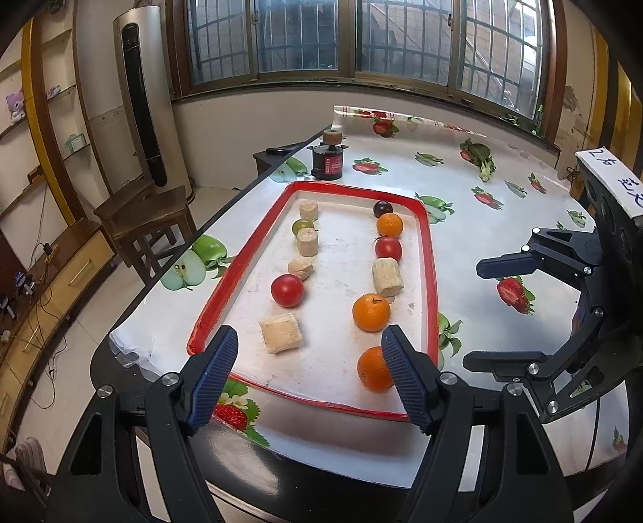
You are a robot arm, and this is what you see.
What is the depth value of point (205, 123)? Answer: Roughly 1577 millimeters.
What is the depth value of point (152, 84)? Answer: Roughly 1124 millimeters.
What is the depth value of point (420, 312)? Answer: Roughly 237 millimeters.
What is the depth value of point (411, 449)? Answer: Roughly 143 millimeters.
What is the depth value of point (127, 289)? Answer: Roughly 1213 millimeters.
